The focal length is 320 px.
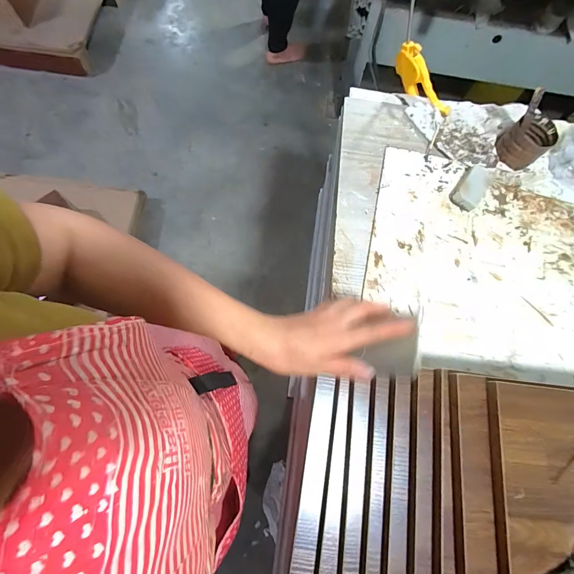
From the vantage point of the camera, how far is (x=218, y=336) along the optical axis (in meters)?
0.30

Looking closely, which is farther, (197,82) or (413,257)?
(197,82)

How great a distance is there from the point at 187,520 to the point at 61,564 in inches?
2.87

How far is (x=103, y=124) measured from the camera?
64.88 inches

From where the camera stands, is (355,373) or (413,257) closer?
(355,373)

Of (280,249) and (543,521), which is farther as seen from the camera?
(280,249)

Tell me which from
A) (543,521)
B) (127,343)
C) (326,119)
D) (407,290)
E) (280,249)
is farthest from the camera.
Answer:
(326,119)

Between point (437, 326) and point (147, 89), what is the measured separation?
75.75 inches

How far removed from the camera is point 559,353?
438 mm

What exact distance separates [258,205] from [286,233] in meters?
0.20

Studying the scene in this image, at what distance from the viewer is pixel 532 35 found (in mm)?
1156

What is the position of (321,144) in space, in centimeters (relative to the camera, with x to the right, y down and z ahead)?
(17.3, -71.3, 159.8)

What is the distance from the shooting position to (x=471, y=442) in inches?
11.60

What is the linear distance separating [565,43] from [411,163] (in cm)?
124.9

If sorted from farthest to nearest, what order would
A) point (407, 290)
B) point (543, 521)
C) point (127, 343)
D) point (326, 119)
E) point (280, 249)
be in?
point (326, 119) > point (280, 249) > point (407, 290) > point (543, 521) > point (127, 343)

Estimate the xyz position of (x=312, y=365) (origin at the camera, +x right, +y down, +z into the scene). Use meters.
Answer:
(0.024, 0.075, 0.305)

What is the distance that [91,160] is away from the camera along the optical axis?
1567mm

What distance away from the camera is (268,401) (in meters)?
1.21

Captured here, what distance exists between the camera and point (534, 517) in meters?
0.27

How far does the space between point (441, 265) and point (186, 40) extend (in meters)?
2.13

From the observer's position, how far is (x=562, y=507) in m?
0.27

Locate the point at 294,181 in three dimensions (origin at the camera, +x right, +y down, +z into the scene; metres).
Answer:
(0.038, -0.517, 1.557)

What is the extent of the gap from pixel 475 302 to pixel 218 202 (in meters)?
1.28
